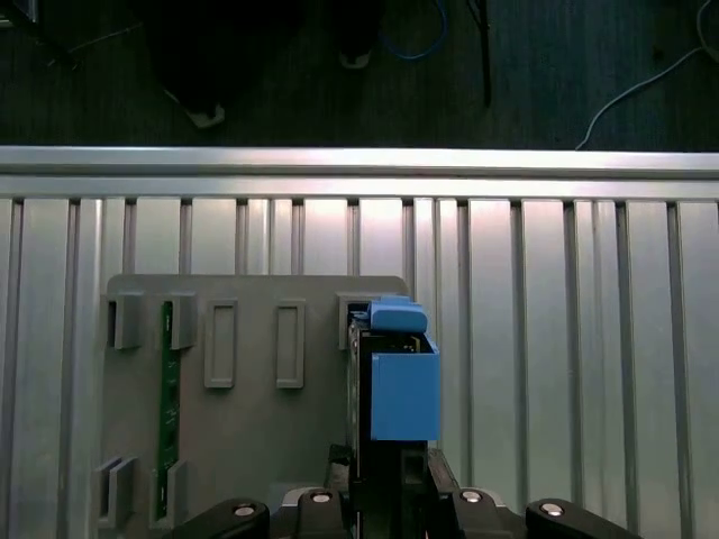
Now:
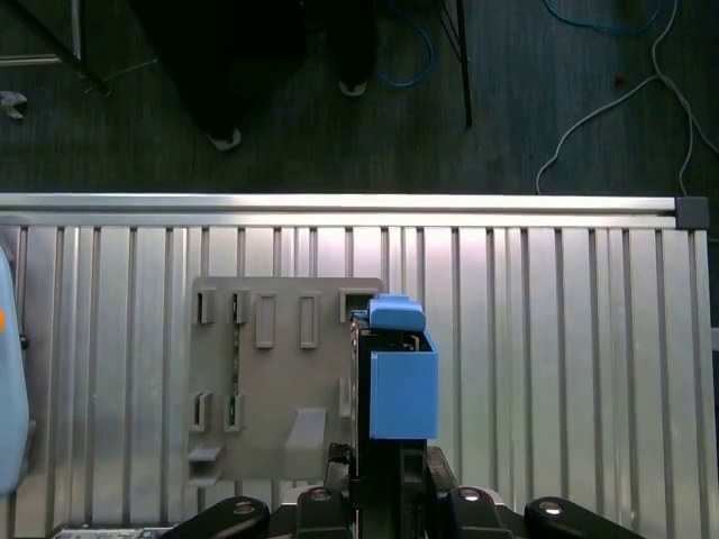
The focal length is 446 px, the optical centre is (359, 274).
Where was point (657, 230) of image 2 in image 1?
out of view
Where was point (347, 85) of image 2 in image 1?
[348, 57]
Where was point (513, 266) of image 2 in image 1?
[604, 259]
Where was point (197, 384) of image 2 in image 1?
[111, 446]
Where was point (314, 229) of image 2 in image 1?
[298, 202]
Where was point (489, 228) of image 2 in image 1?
[565, 201]
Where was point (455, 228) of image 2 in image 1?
[514, 201]
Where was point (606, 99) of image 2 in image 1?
[643, 74]
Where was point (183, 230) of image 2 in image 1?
[96, 203]
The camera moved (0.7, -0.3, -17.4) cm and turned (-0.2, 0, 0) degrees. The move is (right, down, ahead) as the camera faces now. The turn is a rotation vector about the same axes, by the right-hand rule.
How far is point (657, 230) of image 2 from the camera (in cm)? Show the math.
Same point in image 1: out of view, so can't triangulate
Estimated depth: about 50.9 cm
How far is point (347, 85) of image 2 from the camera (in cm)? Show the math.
Same point in image 1: (348, 57)
Lens distortion: small
Without the rotation = (348, 57) rotated by (0.2, 0, 0) degrees = (348, 55)
Disparity in y = 55 - 85 = -30 px
Pixels from centre = 55 - 274 = -219 px
Depth = (focal length * move down - pixels from centre * move ahead) / disparity = (446 * (-0.3) - (-219) * (-17.4)) / (-30) = (-133.8 - 3810.6) / (-30) = -3944.4 / (-30) = 131.5 cm
